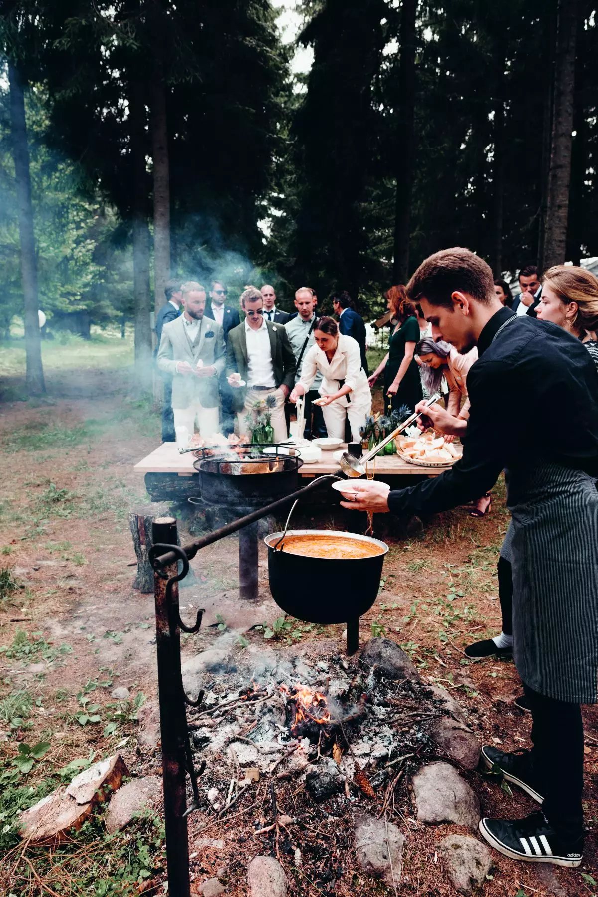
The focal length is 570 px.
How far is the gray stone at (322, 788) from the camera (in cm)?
249.8
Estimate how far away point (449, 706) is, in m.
3.12
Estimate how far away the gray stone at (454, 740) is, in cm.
281.6
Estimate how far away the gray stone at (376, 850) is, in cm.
225.2
